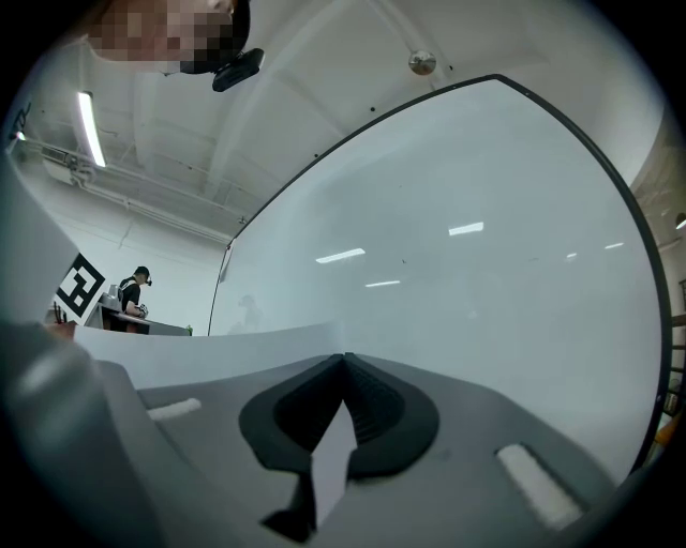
* **the spot at x=270, y=271 camera distance:** 32.7cm
* **dist the spot at x=307, y=178 to the spot at x=226, y=179:** 331.9cm
* **distant one of the spot at x=347, y=187, the spot at x=215, y=247:** The spot at x=215, y=247
* **the spot at x=226, y=179 vs the spot at x=307, y=178 nearer:** The spot at x=307, y=178
